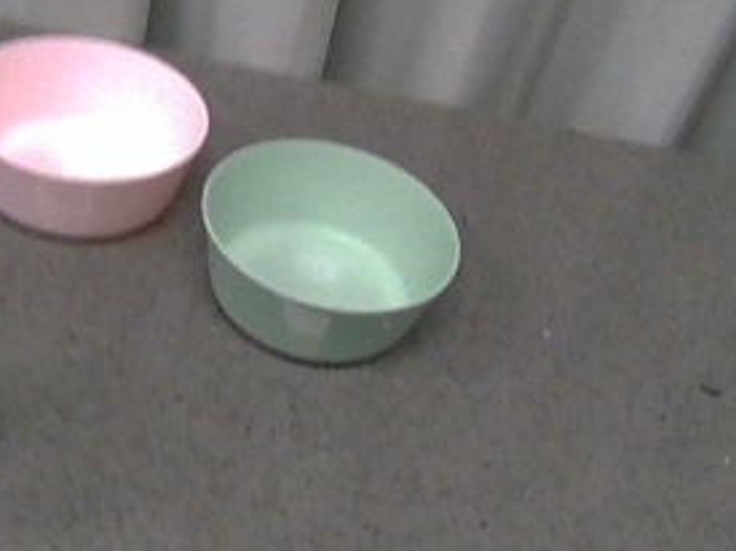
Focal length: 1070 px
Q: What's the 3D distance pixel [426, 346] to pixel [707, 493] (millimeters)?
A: roughly 142 millimeters
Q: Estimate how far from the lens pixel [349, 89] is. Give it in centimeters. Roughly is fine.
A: Somewhere near 66 centimeters.
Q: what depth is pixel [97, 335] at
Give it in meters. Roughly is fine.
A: Around 0.45 meters.
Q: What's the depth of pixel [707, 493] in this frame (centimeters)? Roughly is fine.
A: The camera is 49 centimeters from pixel [707, 493].
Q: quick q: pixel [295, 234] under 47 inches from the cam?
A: Yes
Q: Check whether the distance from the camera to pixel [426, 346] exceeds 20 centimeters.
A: Yes
